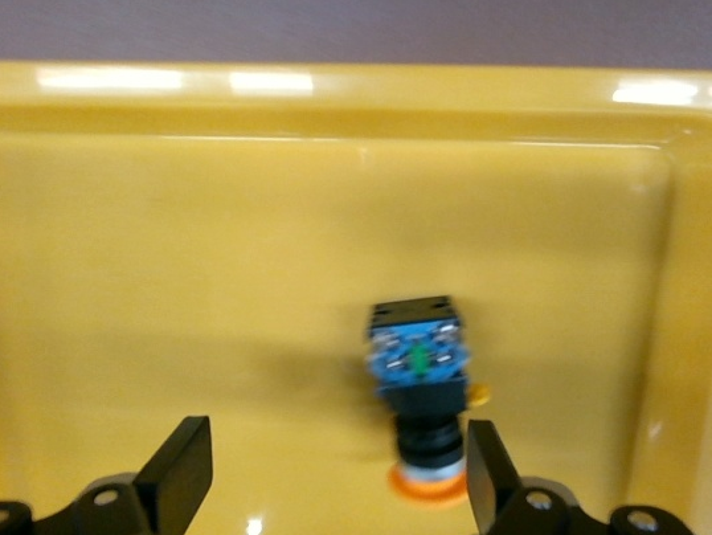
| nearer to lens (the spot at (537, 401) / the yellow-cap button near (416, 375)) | The yellow-cap button near (416, 375) |
